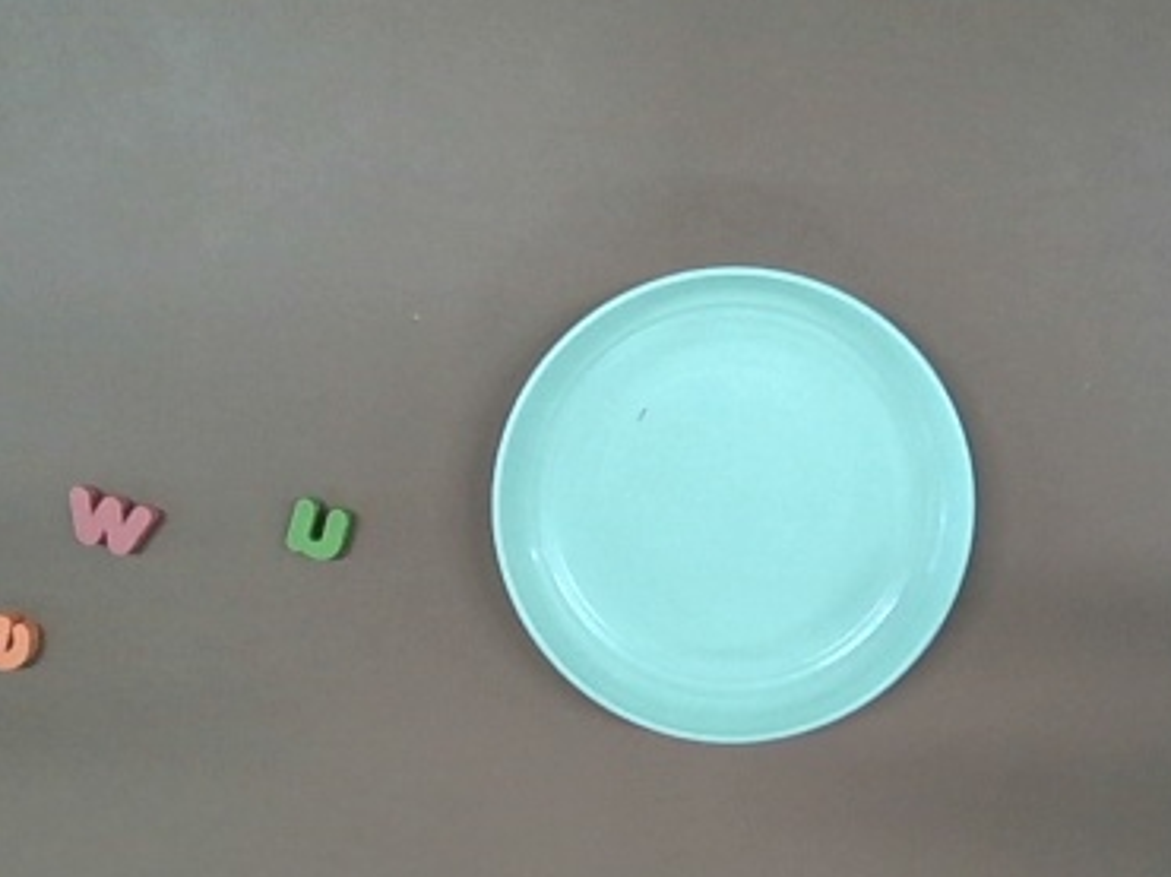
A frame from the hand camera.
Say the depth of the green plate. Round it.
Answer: The green plate appears at a camera distance of 53 cm.
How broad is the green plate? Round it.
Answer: The physical width of the green plate comes out to 20 cm.
